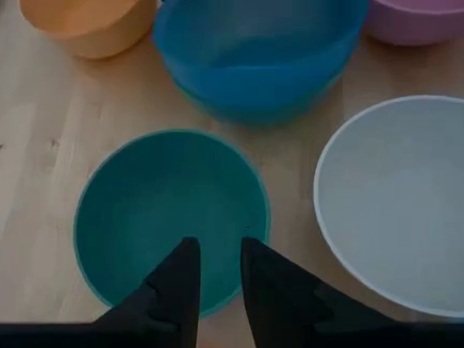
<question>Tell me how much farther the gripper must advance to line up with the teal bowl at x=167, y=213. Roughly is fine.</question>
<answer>Approximately 20 cm.</answer>
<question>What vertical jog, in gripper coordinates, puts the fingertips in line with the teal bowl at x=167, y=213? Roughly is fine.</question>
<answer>The gripper should go 7 cm down.</answer>
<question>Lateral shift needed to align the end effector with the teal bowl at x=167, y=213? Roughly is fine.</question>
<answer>Something like 3 cm to the left.</answer>
